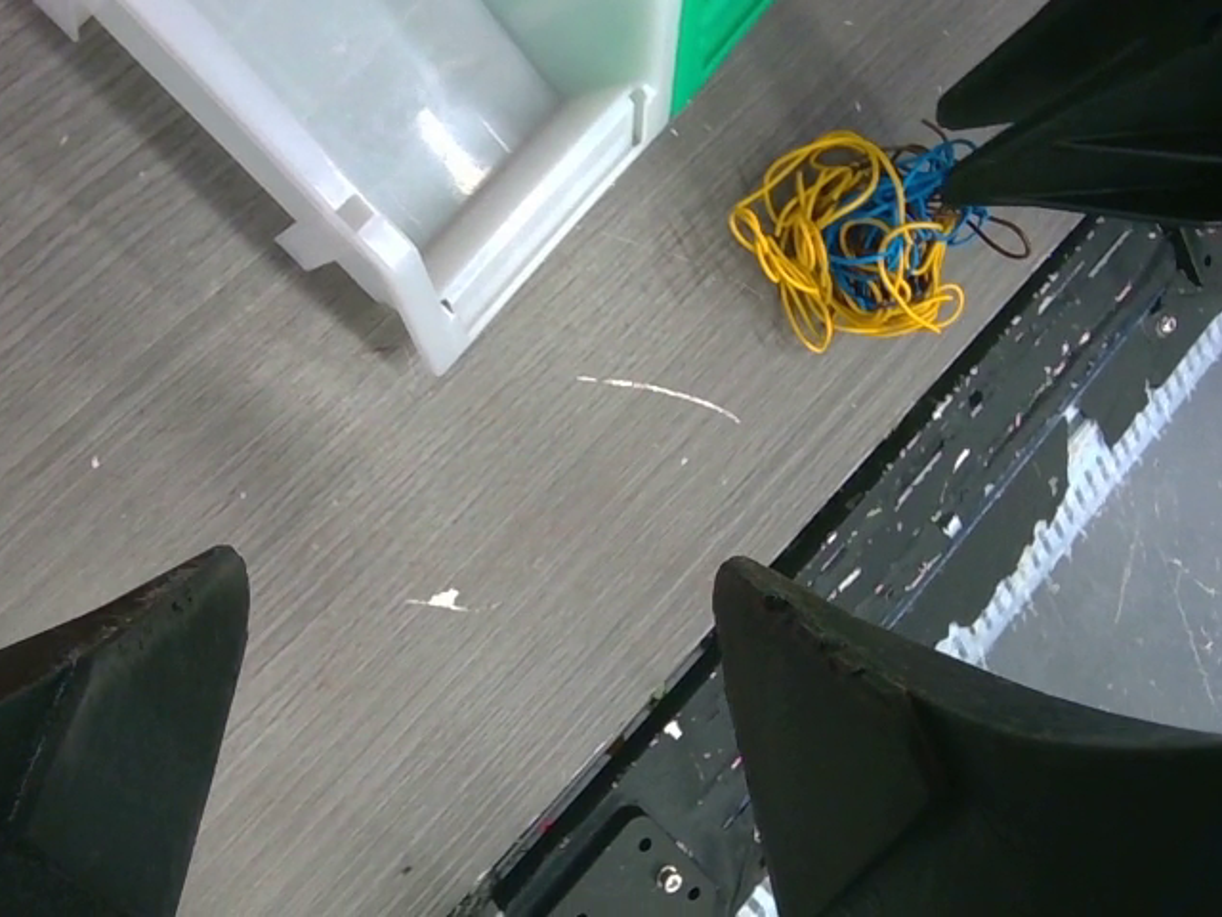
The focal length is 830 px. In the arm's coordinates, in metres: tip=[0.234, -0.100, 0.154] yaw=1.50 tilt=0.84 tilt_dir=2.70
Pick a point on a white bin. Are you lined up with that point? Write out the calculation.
White bin: pixel (438, 123)
Going straight down, the gripper lands at: (324, 474)
Error right in the picture: about 0.040 m
Error up in the picture: about 0.118 m
Picture right, in the arm's axes = (cos(yaw), sin(yaw)) = (cos(1.50), sin(1.50)) = (0.071, 0.997)
Picture up, in the arm's axes = (-sin(yaw), cos(yaw)) = (-0.997, 0.071)
Move = error right * picture right + error up * picture up = 0.040 * (0.071, 0.997) + 0.118 * (-0.997, 0.071) = (-0.115, 0.048) m
Goal = tip + move = (0.234, -0.100) + (-0.115, 0.048) = (0.119, -0.052) m
Distance to move = sqrt((-0.115)^2 + 0.048^2) = 0.125 m
Lined up (within 0.02 m)? 0.125 >= 0.02, so no
